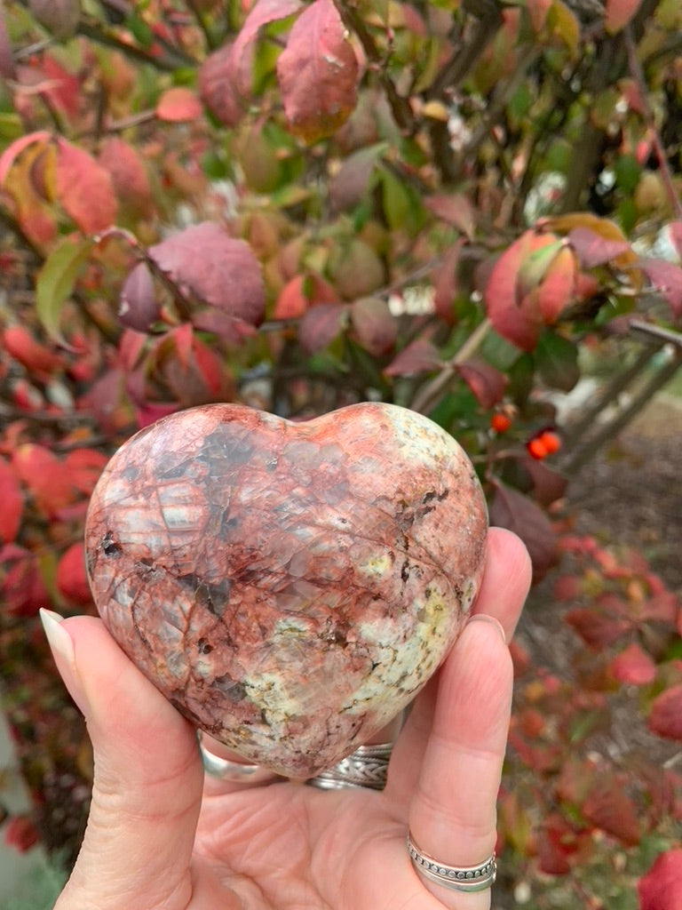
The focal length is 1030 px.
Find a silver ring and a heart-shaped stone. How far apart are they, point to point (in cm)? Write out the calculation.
Silver ring: pixel (454, 872), depth ≈ 24.0 cm
Heart-shaped stone: pixel (288, 570), depth ≈ 21.6 cm
Offset in the image plane ≈ 8.2 cm
Depth offset = 24.0 − 21.6 = 2.4 cm
Straight-line distance = √(offset in the image plane² + depth offset²) = √(8.2² + 2.4²) = 8.5 cm
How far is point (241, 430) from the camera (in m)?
0.226
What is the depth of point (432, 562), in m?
0.226
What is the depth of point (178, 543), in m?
0.218
